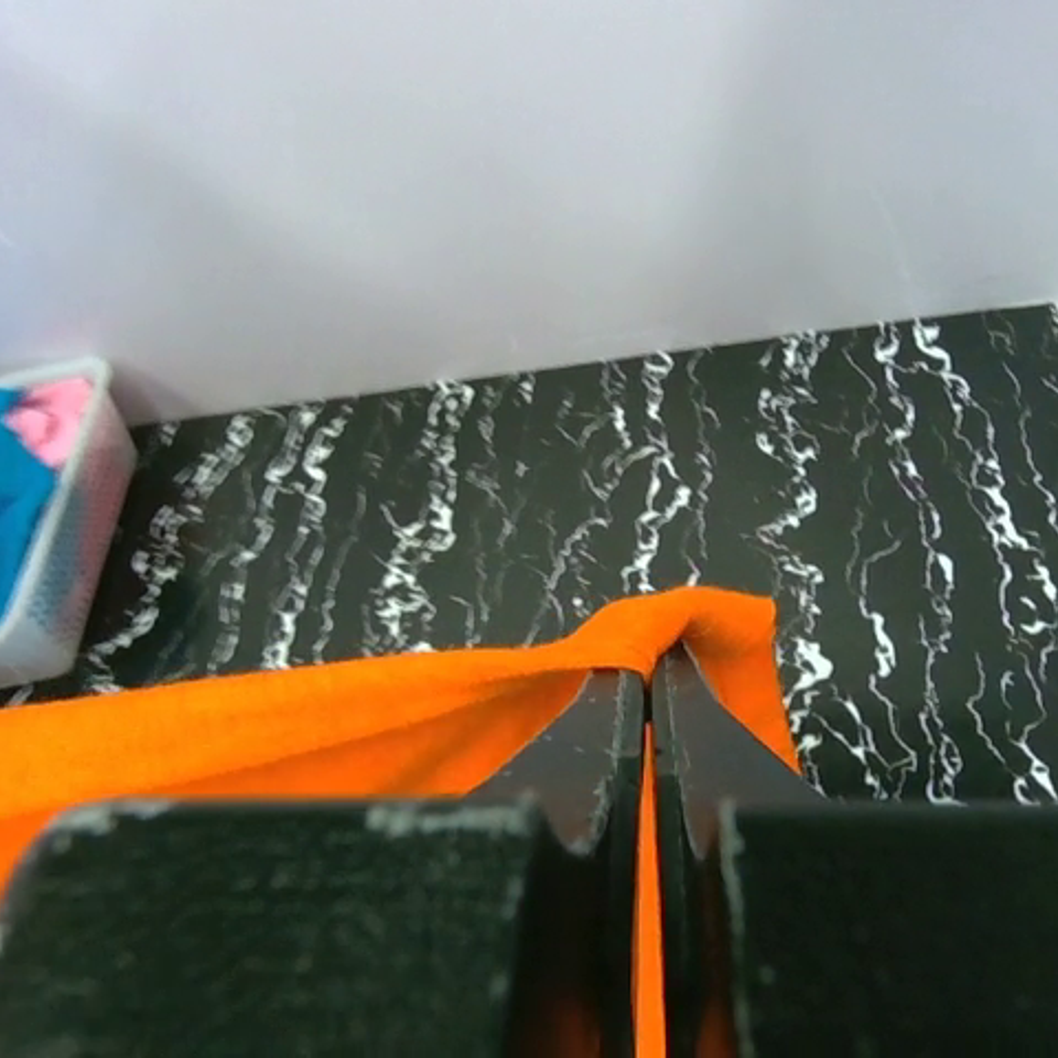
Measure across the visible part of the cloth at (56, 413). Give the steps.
Real size: about 9.0 cm
Opposite edges: (27, 447), (87, 379)
Apparent size = sqrt((87 - 27)^2 + (447 - 379)^2) = 91 px
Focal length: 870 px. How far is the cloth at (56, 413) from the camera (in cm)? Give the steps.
Distance = focal length * real size / apparent size = 870 * 9.0 / 91 = 86.0 cm
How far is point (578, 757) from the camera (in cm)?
9.0
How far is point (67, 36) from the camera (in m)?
0.61
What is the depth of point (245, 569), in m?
0.80
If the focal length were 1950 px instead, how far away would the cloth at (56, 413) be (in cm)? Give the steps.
Distance = focal length * real size / apparent size = 1950 * 9.0 / 91 = 192.9 cm
